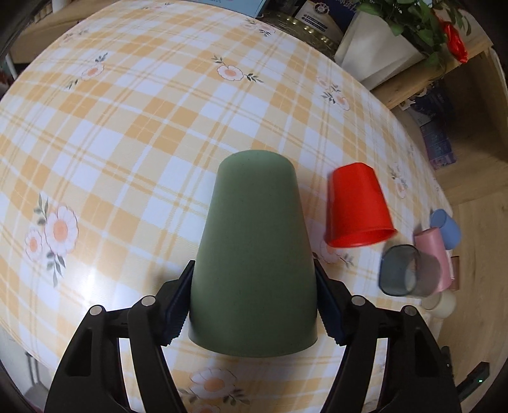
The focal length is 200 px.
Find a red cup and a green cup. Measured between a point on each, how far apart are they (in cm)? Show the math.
Red cup: at (358, 220), depth ≈ 13.4 cm
Green cup: at (254, 306), depth ≈ 7.2 cm
Offset across the image ≈ 8.6 cm
Depth offset = 13.4 − 7.2 = 6.2 cm
Straight-line distance = √(offset across the image² + depth offset²) = √(8.6² + 6.2²) = 10.6 cm
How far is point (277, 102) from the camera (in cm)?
19.5
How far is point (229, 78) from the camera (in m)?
0.18
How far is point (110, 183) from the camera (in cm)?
11.9
